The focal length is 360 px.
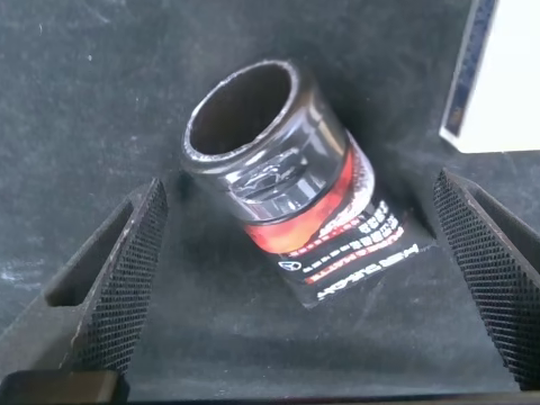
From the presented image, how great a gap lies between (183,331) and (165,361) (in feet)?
0.100

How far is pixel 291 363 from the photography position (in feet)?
0.740

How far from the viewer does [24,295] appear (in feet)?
0.582

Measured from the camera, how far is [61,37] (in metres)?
0.117

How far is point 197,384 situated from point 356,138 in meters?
0.183

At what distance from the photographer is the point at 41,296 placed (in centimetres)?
7.6

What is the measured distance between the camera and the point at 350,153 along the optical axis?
0.112m

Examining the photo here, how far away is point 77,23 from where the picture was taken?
11.5 centimetres

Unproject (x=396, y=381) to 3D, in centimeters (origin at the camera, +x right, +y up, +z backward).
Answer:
(8.6, -12.2, -24.6)

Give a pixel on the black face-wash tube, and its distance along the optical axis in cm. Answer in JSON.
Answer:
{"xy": [295, 208], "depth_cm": 10.6}

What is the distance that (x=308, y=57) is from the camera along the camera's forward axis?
129 mm

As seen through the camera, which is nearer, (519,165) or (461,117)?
(461,117)

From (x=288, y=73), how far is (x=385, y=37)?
0.170ft

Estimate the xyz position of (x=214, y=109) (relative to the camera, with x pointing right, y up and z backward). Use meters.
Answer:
(-0.017, 0.029, -0.112)

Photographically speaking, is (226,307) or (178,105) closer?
(178,105)

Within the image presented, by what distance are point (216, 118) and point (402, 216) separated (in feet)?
0.285

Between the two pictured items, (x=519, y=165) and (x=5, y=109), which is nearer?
(x=5, y=109)

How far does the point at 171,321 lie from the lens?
0.196 meters
